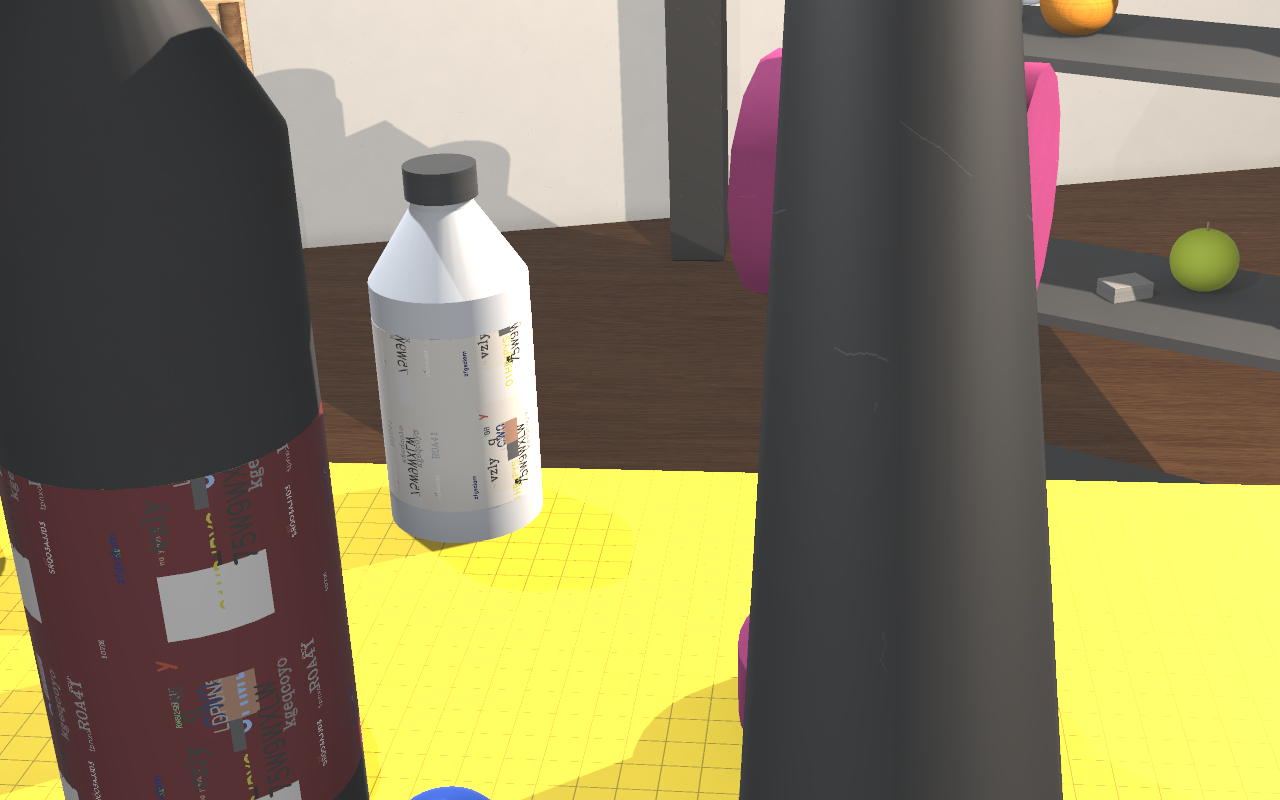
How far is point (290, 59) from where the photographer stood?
3.683 meters

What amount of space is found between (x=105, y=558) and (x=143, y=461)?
0.030 metres

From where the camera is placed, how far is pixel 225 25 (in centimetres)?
226.2

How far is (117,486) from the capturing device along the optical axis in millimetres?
418

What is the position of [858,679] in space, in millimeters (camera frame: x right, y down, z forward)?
(38, 48, 288)

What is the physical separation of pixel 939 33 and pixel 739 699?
27.7 cm

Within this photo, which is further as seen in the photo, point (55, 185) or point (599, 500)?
point (599, 500)

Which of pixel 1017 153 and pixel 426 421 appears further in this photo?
pixel 426 421

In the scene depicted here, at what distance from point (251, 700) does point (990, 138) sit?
0.246 m

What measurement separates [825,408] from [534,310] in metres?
3.139

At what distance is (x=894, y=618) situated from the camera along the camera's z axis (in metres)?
0.293

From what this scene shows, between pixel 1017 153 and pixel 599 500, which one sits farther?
pixel 599 500

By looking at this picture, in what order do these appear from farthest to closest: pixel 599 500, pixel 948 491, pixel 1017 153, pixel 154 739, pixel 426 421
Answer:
pixel 599 500 > pixel 426 421 > pixel 154 739 > pixel 1017 153 > pixel 948 491

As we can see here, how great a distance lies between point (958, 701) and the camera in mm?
284

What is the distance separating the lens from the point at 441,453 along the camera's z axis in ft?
2.262

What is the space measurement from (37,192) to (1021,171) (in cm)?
22.4

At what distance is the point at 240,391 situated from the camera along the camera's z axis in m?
0.422

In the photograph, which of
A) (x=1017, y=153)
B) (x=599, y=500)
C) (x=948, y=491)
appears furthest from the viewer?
(x=599, y=500)

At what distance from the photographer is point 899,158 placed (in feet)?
1.153

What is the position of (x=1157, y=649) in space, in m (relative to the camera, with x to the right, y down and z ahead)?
(0.191, 0.092, 0.616)

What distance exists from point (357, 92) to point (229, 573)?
3.421 metres

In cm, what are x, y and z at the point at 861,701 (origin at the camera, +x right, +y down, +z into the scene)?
(3.8, 5.2, 28.6)

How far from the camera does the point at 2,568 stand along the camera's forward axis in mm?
700
